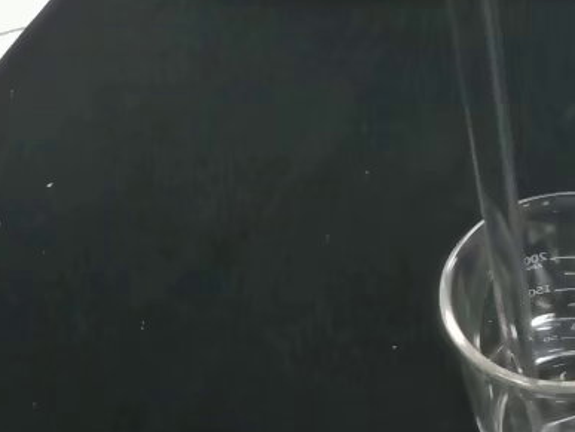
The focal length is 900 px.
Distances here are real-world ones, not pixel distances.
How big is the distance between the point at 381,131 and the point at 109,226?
14.6 centimetres

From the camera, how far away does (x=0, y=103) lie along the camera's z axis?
0.565 metres

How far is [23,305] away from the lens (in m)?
0.446

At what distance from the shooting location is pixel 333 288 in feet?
1.302

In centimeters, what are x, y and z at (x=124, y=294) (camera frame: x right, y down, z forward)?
(-7.8, 3.8, 43.1)

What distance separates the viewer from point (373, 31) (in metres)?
0.506

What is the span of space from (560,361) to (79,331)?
0.221 metres

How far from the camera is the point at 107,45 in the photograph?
1.879ft

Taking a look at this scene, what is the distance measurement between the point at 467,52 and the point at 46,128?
243mm

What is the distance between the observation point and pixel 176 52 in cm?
54.7

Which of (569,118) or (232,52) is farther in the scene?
(232,52)

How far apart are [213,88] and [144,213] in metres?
0.092

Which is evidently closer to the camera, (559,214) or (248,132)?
(559,214)

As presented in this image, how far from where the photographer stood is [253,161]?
1.529 ft

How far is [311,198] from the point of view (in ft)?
1.435

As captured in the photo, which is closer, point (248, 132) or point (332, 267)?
point (332, 267)

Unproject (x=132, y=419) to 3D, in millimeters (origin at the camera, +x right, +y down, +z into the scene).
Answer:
(-66, 87, 382)

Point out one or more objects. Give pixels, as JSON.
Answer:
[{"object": "thin clear glass rod", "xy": [495, 196]}]
